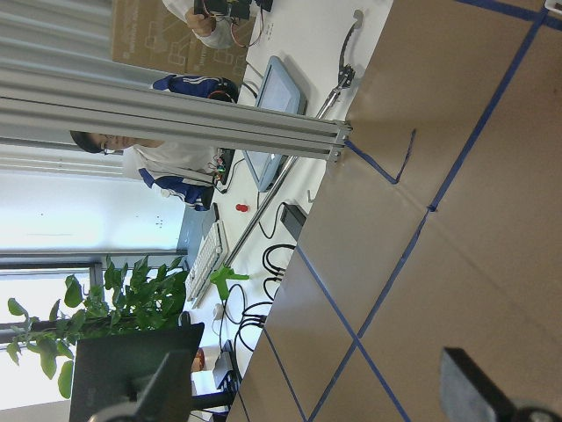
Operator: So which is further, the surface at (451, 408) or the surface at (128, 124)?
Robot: The surface at (128, 124)
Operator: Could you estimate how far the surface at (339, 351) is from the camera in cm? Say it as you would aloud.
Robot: Sixty-nine centimetres
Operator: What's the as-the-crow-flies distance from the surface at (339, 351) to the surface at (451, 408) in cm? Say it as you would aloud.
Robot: Fifty-eight centimetres
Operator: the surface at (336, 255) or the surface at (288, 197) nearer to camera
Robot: The surface at (336, 255)
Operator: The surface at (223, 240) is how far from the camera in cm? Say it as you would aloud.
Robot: One hundred thirty-five centimetres
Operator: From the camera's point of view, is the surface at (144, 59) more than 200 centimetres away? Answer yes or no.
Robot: Yes
